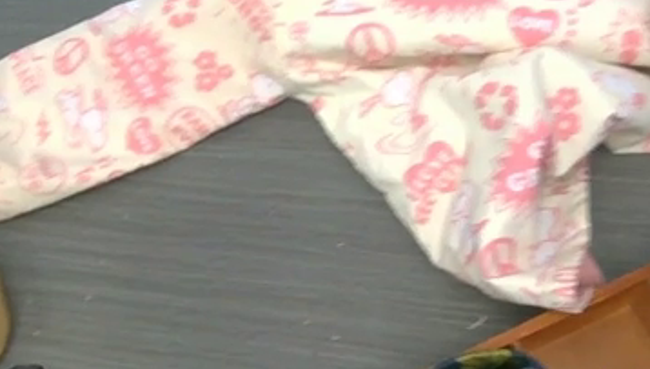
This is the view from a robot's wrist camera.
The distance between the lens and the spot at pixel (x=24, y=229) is 22.0 inches.
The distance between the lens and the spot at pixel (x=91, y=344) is 20.1 inches.
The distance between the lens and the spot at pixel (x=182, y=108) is 22.5 inches.
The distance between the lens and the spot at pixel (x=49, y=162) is 22.2 inches.
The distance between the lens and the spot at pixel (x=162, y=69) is 22.8 inches.
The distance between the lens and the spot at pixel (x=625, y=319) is 18.2 inches.
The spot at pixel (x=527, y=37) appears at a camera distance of 20.0 inches.
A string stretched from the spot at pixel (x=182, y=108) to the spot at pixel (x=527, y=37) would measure 9.4 inches.
